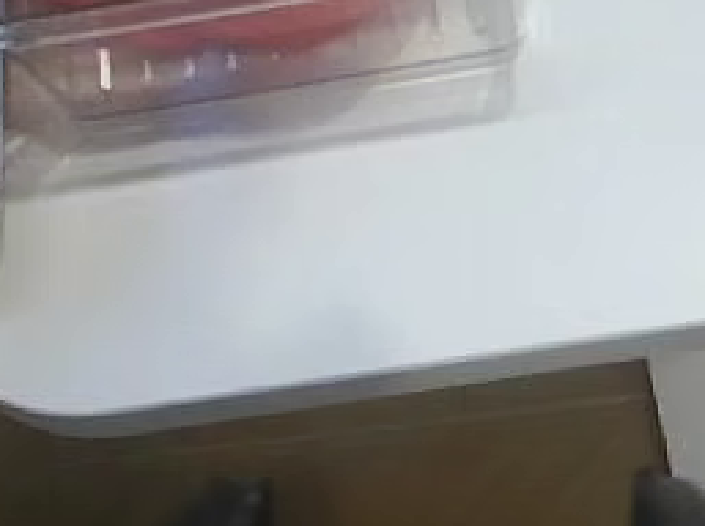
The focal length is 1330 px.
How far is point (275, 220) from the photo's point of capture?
13.30 inches

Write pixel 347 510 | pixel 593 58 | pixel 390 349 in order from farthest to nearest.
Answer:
pixel 347 510 > pixel 593 58 > pixel 390 349

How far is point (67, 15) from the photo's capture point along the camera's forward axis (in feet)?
1.00

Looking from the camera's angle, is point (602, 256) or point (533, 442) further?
point (533, 442)

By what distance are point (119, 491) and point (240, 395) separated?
0.85m

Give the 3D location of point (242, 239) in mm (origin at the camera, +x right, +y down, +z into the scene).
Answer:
(-27, -6, 337)

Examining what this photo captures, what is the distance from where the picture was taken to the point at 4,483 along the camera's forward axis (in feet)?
3.79

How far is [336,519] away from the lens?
111.3 cm

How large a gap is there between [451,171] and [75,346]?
0.335 ft

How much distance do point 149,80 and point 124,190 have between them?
0.095ft

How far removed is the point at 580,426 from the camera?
3.672ft

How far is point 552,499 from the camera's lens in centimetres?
109.7

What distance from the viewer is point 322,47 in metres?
0.34

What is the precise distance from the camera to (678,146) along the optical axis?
33.3 centimetres

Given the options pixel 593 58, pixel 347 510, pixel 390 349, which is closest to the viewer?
pixel 390 349

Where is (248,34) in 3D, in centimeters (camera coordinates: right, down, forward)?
(-2.4, -5.4, 32.2)

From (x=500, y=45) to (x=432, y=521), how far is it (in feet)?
2.63

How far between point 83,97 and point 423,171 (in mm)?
87

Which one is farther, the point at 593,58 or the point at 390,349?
the point at 593,58

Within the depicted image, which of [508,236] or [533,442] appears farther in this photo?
[533,442]

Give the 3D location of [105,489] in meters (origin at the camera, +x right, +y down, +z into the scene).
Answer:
(-0.207, 0.191, 1.144)

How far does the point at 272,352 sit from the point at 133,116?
77 millimetres

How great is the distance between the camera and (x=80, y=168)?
35.0 cm
